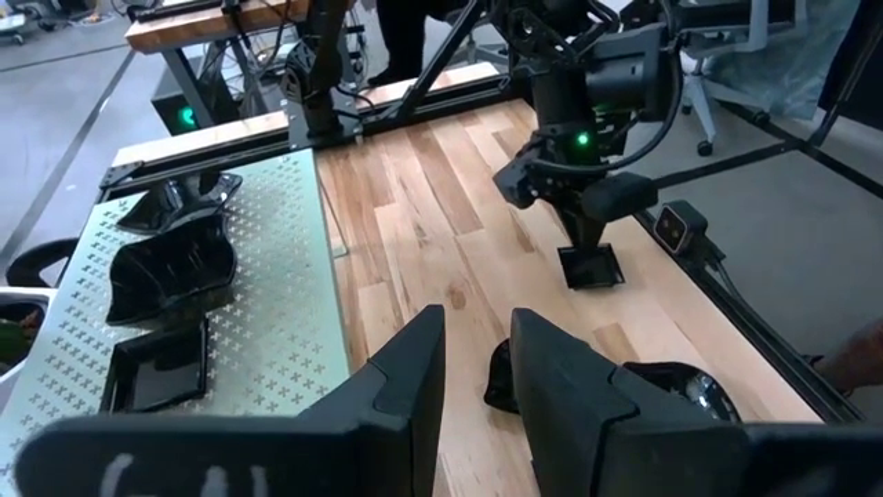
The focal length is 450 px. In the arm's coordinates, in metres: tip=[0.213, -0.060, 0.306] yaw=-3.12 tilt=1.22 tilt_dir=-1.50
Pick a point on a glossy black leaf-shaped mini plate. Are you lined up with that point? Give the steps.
Glossy black leaf-shaped mini plate: pixel (173, 269)
Going straight down, the gripper lands: below the image
Gap right in the image ≈ -0.251 m
Gap up in the image ≈ 0.195 m
Image right, in the arm's axes = (cos(yaw), sin(yaw)) = (cos(-3.12), sin(-3.12)) = (-1.000, -0.022)
Image up, in the arm's axes = (-sin(yaw), cos(yaw)) = (0.022, -1.000)
Move = gap right · image right + gap up · image up = -0.251 · (-1.000, -0.022) + 0.195 · (0.022, -1.000) = (0.255, -0.189) m
New position = tip + move = (0.213, -0.060) + (0.255, -0.189) = (0.468, -0.249) m
Distance to move = √(0.255² + (-0.189)²) = 0.317 m
Lined up (within 0.02 m)? 0.317 ≥ 0.02, so no
